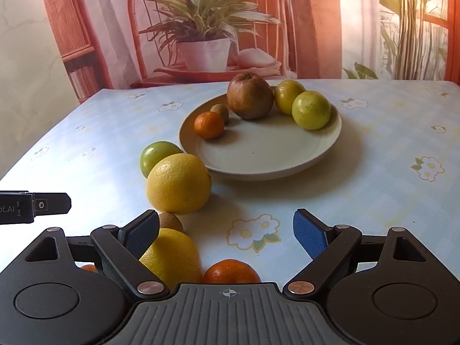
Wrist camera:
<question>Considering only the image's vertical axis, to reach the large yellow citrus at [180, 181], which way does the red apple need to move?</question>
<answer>Down.</answer>
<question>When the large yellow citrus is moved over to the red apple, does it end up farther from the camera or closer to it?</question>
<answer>Farther.</answer>
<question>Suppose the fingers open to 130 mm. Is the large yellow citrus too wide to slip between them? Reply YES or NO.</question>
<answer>NO.</answer>
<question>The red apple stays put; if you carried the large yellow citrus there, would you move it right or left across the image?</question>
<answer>Right.</answer>
